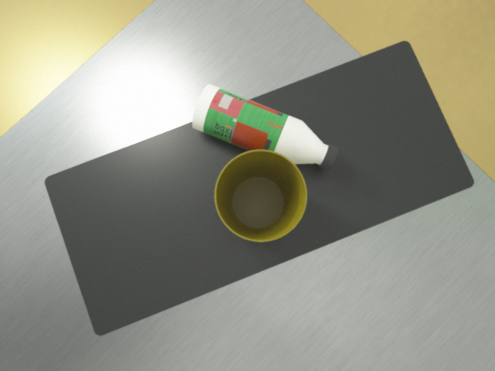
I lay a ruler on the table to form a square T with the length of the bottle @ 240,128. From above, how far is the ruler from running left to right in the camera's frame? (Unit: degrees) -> roughly 67 deg
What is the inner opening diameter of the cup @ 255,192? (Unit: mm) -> roughly 92mm
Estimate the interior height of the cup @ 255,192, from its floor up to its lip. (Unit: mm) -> roughly 107mm
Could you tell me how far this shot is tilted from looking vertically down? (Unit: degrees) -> roughly 7 deg
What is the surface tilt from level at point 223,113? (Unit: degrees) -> roughly 11 deg
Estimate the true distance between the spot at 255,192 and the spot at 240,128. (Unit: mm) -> roughly 90mm
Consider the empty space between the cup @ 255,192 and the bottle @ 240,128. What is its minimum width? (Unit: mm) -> roughly 12mm
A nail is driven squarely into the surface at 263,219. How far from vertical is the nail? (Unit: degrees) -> roughly 0 deg
